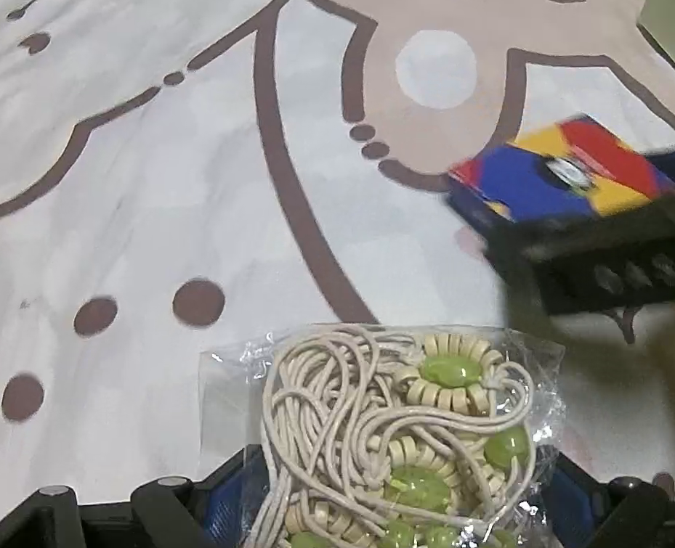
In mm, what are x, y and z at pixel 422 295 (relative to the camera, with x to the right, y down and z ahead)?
(31, 8, 200)

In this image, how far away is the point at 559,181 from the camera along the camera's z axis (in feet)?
0.655

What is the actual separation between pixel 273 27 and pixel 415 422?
25.3cm

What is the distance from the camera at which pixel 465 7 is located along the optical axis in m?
0.310

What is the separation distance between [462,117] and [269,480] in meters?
0.197

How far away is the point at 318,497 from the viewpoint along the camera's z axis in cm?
12.4

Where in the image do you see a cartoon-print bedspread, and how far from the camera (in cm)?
(110, 162), 24.0 cm

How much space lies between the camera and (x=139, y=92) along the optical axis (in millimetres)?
268

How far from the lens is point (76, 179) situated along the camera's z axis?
0.770ft

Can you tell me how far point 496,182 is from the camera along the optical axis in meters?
0.205

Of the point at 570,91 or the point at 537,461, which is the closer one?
the point at 537,461

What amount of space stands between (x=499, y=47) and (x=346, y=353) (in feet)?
0.745

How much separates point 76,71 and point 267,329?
216mm

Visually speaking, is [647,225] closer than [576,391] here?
Yes

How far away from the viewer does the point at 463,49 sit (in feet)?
0.933

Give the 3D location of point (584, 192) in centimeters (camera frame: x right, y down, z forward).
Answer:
(9.5, -3.3, 19.4)

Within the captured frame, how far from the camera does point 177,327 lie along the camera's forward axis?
0.631ft
